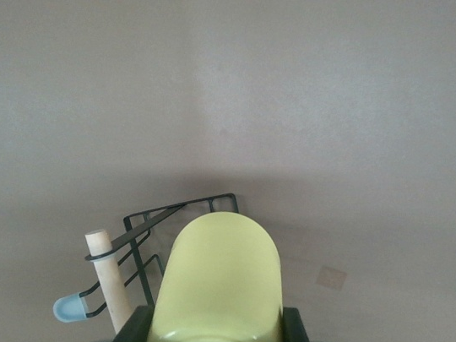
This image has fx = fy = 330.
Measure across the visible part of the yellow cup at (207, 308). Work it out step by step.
Real size ≈ 5.6 cm
Endpoints: (155, 308), (281, 308)
Apparent size = 281 - 155 = 126 px
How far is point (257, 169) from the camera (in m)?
0.36
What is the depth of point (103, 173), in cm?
37.6
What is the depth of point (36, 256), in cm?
40.4
